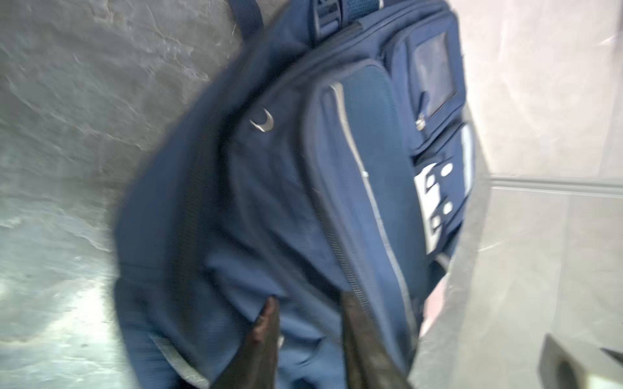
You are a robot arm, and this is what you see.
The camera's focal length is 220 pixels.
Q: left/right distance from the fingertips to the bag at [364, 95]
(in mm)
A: right: 42 mm
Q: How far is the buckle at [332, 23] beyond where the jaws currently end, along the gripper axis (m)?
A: 0.156 m
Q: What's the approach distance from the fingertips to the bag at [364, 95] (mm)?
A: 113 mm
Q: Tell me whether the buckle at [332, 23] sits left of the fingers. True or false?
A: false
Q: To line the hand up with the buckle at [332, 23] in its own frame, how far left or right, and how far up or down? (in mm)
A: right: 20 mm and up: 119 mm
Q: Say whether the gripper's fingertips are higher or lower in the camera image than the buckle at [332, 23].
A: lower
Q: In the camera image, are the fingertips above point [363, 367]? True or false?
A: true
